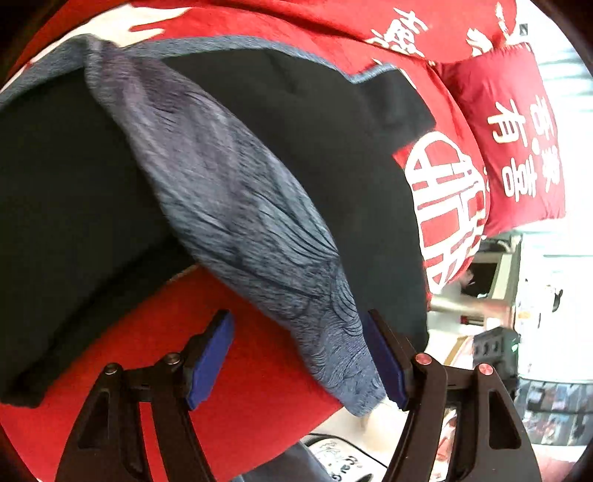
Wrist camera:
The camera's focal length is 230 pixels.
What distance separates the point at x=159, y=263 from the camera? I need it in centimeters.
About 10.0 cm.

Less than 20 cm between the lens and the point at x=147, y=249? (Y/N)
Y.

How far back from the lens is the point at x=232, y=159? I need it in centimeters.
About 10.6 cm.

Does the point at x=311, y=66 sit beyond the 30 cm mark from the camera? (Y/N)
N.

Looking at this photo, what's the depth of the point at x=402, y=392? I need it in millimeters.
About 65 mm.

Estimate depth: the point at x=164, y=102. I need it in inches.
About 3.5 in.

